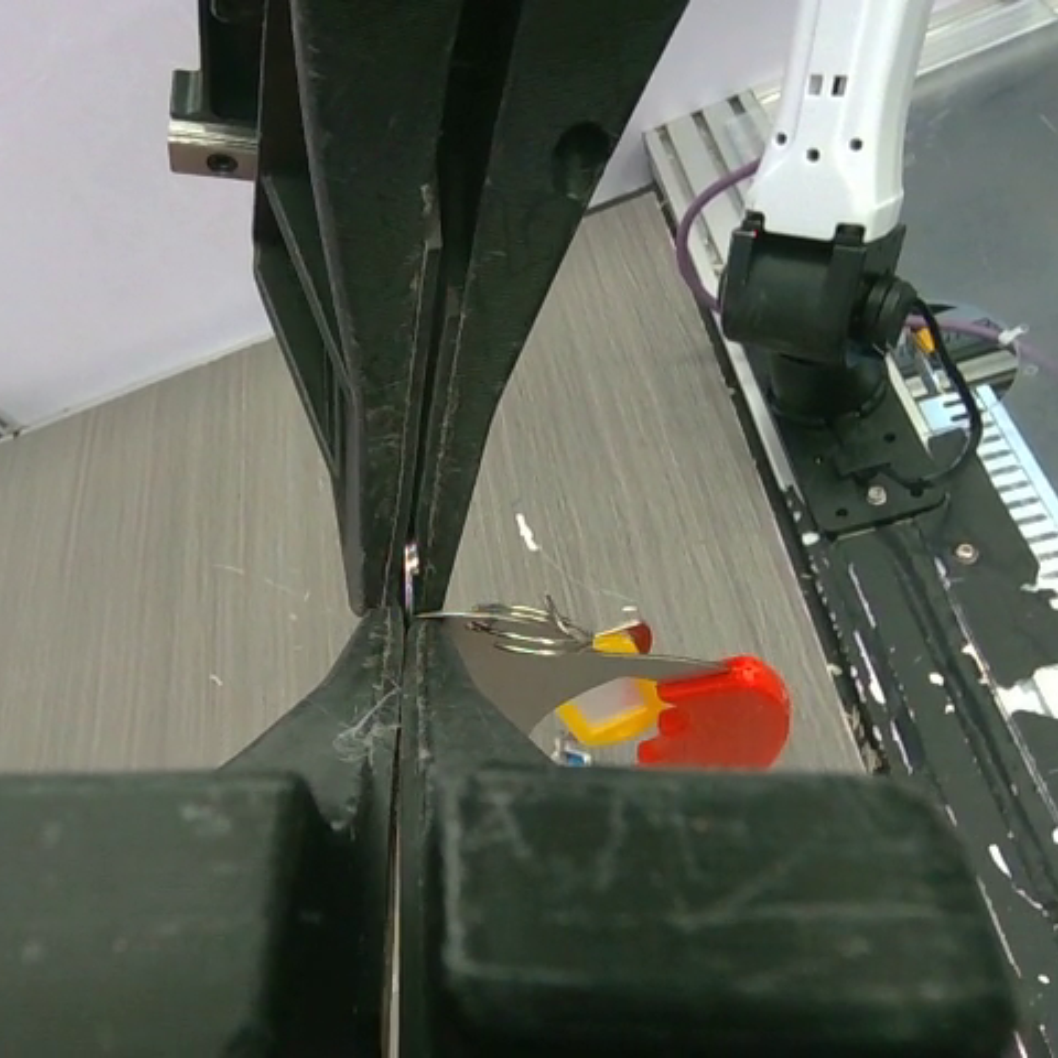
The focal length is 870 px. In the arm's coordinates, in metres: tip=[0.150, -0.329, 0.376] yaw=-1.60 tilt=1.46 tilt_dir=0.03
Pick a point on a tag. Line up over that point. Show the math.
Tag: at (719, 715)
Where the gripper would land: (397, 630)
Error right in the image ~ 0.046 m
Error up in the image ~ -0.007 m
Image right, in the arm's axes = (cos(yaw), sin(yaw)) = (cos(-1.60), sin(-1.60)) = (-0.029, -1.000)
Image up, in the arm's axes = (-sin(yaw), cos(yaw)) = (1.000, -0.029)
Move = error right * image right + error up * image up = 0.046 * (-0.029, -1.000) + (-0.007) * (1.000, -0.029) = (-0.008, -0.046) m
Goal = tip + move = (0.150, -0.329) + (-0.008, -0.046) = (0.142, -0.375) m
Length of the move = sqrt((-0.008)**2 + (-0.046)**2) = 0.047 m
Lined up already (within 0.02 m)? 0.047 >= 0.02, so no
